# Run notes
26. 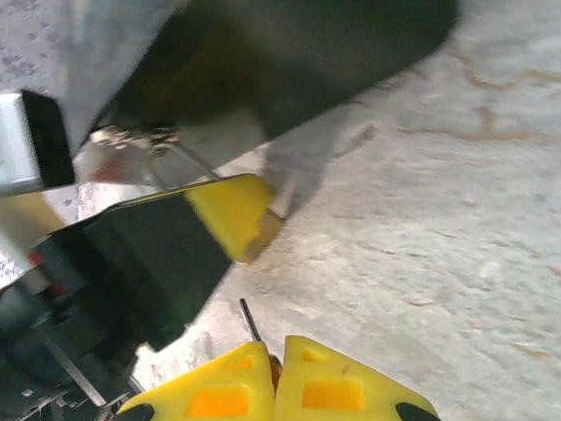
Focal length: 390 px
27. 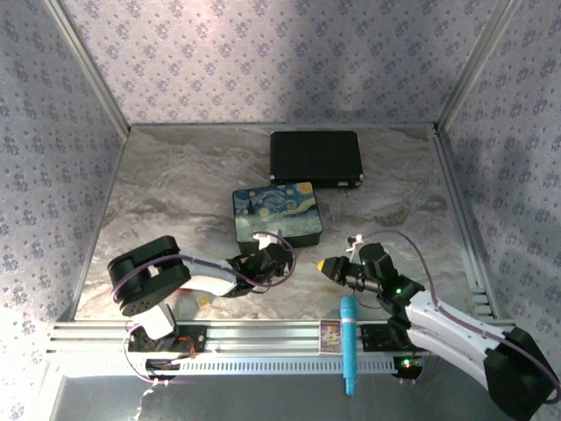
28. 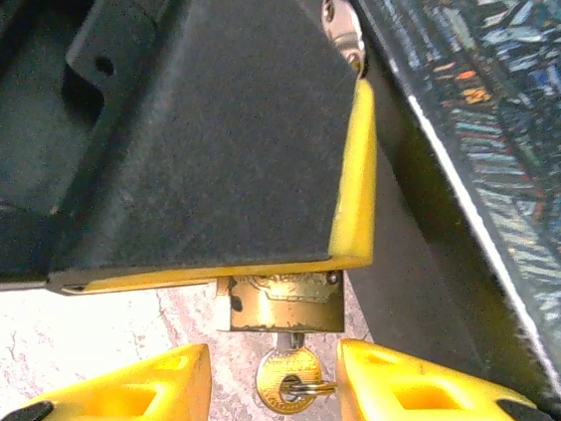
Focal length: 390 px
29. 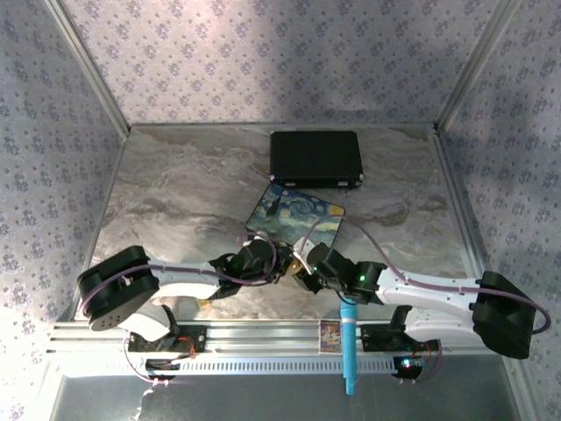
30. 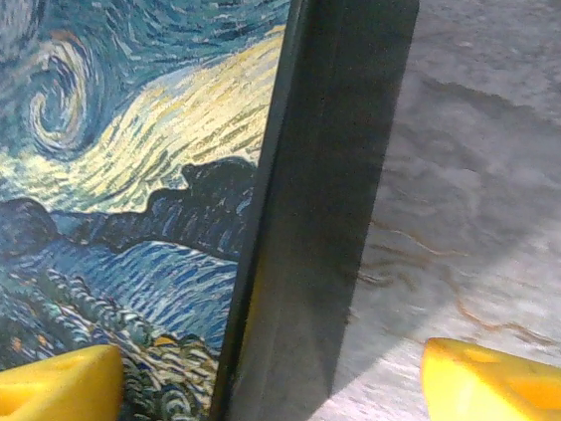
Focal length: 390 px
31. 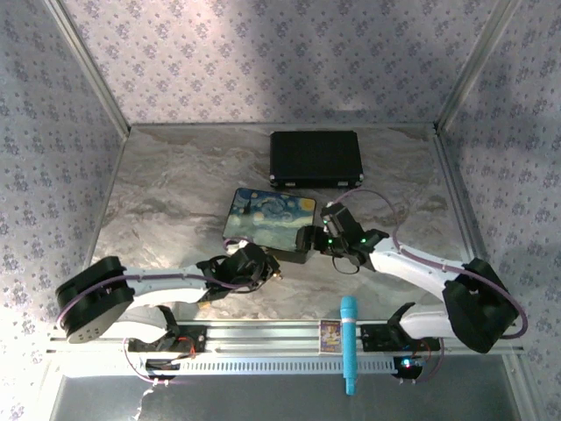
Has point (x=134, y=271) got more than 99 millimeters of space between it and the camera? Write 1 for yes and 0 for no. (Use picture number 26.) 1
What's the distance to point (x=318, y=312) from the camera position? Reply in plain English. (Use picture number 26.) It's roughly 173 millimeters from the lens.
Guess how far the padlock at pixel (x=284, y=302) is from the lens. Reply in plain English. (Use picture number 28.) About 80 millimeters from the camera.
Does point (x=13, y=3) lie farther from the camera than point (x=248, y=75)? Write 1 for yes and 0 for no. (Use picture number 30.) 1
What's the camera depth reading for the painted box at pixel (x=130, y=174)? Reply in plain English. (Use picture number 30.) 89 millimeters from the camera.
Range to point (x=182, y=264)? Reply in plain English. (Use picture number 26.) It's about 161 millimeters away.
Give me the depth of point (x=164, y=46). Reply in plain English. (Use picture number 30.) I'd estimate 85 millimeters.
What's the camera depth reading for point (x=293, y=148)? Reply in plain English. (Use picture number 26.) Its depth is about 190 millimeters.
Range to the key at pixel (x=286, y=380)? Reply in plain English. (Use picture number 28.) It's 83 millimeters away.
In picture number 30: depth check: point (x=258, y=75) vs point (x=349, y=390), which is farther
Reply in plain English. Point (x=349, y=390), by depth.
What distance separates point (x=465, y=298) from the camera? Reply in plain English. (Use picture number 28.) Point (x=465, y=298) sits about 77 millimeters away.
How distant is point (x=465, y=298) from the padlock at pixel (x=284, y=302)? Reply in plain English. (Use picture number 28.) roughly 36 millimeters
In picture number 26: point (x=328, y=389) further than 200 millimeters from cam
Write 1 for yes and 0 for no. 0
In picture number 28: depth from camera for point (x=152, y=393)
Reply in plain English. It's 69 millimeters away.
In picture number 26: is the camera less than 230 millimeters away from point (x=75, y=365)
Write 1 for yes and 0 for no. 1
